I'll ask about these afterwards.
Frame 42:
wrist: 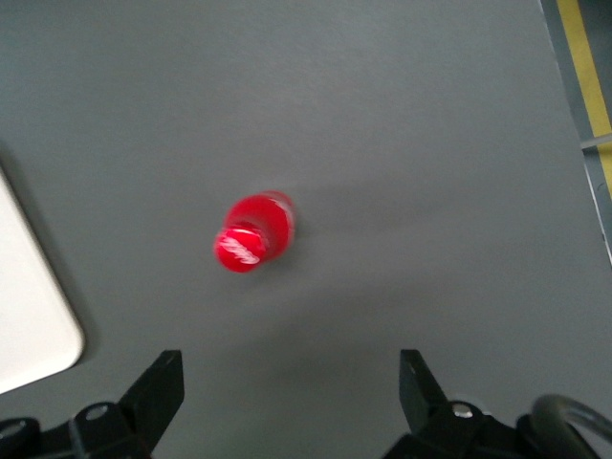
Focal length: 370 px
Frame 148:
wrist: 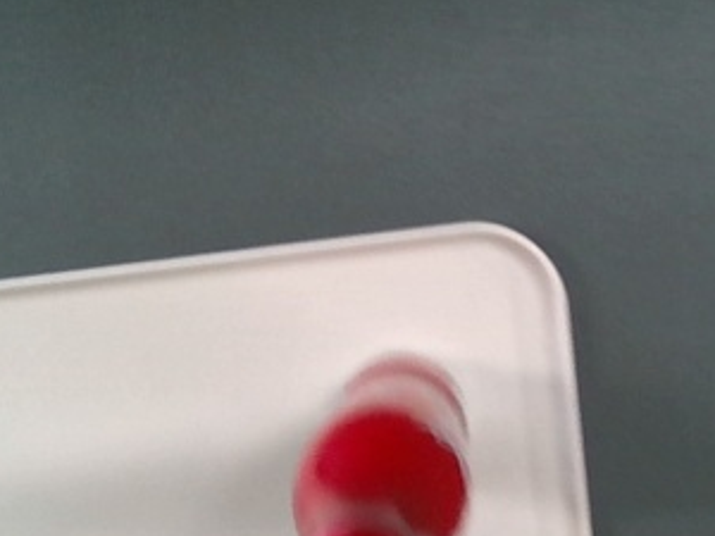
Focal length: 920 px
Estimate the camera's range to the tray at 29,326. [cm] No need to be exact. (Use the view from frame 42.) 39 cm.
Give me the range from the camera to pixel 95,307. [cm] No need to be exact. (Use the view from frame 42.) Close to 39 cm.
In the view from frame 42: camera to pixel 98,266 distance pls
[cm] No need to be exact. 39 cm.
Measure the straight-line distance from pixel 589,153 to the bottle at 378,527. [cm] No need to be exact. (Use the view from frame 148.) Estimated: 21 cm.
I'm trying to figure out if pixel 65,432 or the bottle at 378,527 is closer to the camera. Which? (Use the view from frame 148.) It looks like the bottle at 378,527 is nearer.
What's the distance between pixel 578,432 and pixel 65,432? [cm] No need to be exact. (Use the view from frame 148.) approx 21 cm
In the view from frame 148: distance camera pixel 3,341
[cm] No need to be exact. Depth: 38 cm.
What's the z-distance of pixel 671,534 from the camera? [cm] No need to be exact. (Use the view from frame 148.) About 36 cm.
